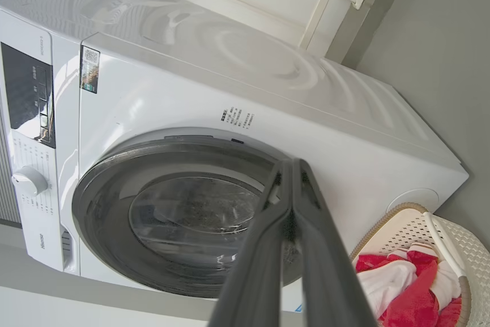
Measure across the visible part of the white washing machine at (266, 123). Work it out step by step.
Actual size ≈ 92.3 cm
Endpoints: (11, 160), (408, 104)
Size in pixels = √((408 - 11)² + (160 - 104)²) = 401 px
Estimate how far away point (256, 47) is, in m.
0.727
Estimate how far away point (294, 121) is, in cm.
45.4
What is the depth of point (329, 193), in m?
0.539
